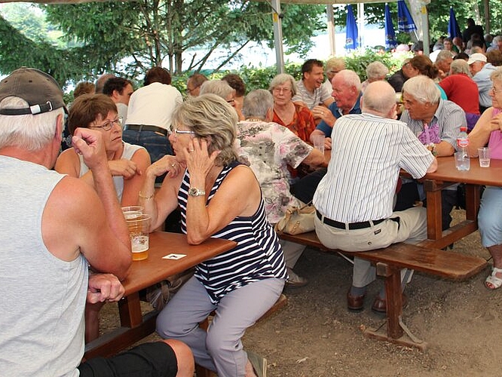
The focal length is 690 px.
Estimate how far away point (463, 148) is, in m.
3.844
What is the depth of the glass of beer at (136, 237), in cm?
245.5
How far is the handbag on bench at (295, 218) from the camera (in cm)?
384.2
